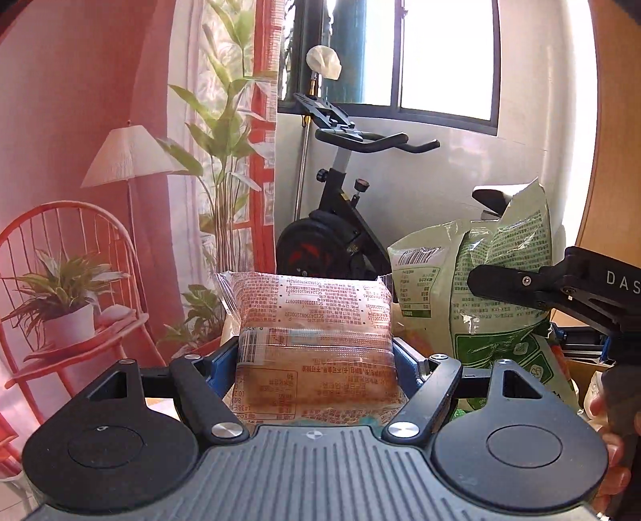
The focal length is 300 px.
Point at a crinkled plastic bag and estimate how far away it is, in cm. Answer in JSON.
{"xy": [317, 359], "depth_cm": 11.2}
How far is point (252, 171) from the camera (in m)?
0.857
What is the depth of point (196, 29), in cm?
51.7
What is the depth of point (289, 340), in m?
0.115
